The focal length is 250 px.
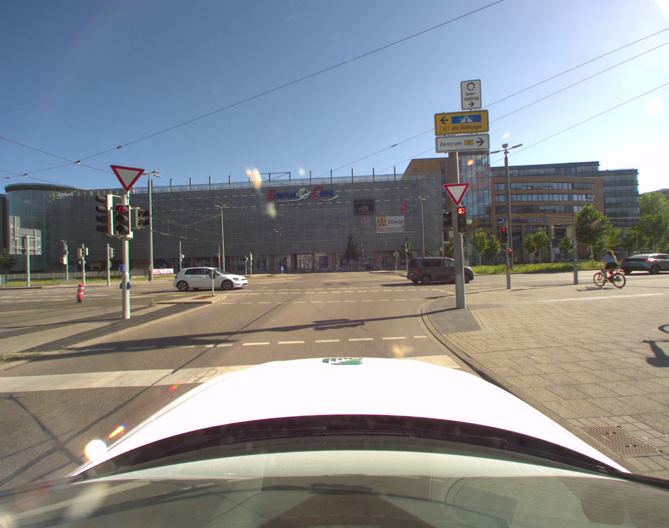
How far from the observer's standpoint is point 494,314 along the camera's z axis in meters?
6.68

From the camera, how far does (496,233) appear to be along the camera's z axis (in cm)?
6653

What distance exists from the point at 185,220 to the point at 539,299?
82.1 metres

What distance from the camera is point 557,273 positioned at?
22246 millimetres

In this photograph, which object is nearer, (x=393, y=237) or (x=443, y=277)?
(x=443, y=277)

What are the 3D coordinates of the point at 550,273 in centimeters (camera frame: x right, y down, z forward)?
(1826, 97, 2166)

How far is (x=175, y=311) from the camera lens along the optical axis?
8141 millimetres

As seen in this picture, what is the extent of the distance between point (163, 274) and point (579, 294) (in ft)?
177

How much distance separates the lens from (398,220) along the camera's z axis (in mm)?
61965

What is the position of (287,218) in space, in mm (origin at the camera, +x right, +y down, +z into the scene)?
(-13150, -11140, 63548)

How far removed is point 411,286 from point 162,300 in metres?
12.8

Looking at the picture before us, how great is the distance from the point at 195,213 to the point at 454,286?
2682 inches

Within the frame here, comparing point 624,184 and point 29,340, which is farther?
point 624,184

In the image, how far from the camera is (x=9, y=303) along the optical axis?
11.7 metres

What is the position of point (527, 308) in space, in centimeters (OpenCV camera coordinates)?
(544, 130, 721)

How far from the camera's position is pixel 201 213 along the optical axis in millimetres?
64666

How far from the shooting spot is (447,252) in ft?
180

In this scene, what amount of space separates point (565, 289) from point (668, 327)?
7644mm

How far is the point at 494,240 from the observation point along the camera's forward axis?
55285 mm

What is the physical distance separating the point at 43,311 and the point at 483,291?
57.9 feet

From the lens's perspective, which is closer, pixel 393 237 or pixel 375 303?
pixel 375 303

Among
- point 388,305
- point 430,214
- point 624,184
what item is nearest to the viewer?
point 388,305

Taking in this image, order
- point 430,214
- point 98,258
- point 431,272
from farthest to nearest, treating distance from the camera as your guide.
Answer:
point 98,258
point 430,214
point 431,272
